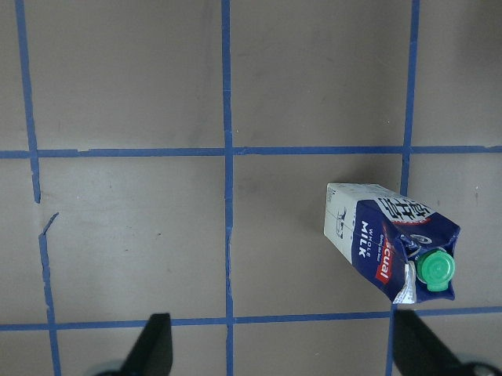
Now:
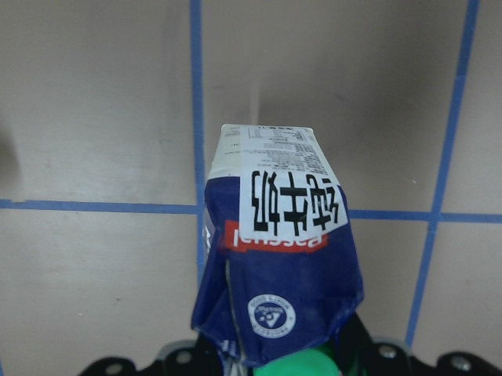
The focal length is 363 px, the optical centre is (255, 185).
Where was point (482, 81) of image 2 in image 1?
[429, 45]
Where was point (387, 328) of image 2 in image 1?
hidden
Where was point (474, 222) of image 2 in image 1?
[436, 153]
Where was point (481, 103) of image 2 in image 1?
[430, 60]
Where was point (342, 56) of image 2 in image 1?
[329, 30]
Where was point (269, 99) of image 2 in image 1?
[278, 62]
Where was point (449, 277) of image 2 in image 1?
[423, 201]
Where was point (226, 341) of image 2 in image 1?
moved
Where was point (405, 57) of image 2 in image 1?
[373, 29]
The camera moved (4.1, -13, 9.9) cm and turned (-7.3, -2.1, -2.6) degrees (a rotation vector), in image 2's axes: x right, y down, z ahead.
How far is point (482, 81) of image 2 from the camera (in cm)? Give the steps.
Match in image 1: (429, 45)
Lens distortion: small
With the camera's turn undone = (429, 45) rotated by (7.3, 2.1, 2.6) degrees = (465, -5)
Disparity in y = -5 - 81 = -86 px
Pixels from centre = -5 - 185 = -190 px
Depth = (focal length * move down - pixels from centre * move ahead) / disparity = (363 * (-13) - (-190) * 9.9) / (-86) = (-4719 - (-1881)) / (-86) = -2838 / (-86) = 33.0 cm
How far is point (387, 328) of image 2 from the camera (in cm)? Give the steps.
Match in image 1: hidden, so can't triangulate
Depth ≈ 41.2 cm
